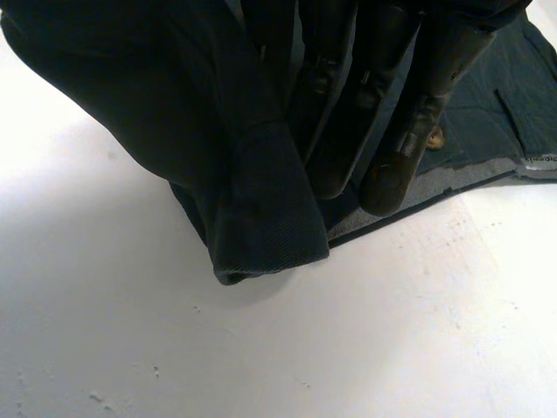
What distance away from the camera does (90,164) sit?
12.3 cm

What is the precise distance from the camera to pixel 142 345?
0.353ft

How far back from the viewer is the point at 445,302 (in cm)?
16.7

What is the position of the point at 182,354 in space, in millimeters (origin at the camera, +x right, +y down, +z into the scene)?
(-30, 48, 111)

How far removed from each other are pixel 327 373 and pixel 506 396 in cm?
9.8

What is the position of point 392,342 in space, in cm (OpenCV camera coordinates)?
(5.0, 5.8, 14.5)

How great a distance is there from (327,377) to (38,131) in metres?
0.138

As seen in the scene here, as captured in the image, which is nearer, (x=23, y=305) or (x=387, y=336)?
(x=23, y=305)

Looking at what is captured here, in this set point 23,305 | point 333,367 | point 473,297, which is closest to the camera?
point 23,305

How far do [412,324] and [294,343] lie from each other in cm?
6.1

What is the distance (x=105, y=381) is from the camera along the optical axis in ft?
0.331

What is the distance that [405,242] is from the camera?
0.562ft

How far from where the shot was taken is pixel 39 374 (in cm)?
9.6

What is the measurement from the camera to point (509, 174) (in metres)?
0.235

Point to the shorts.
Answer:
(244, 192)

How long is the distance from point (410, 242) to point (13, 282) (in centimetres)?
16.3

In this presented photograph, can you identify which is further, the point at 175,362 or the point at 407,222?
the point at 407,222

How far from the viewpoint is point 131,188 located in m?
0.125
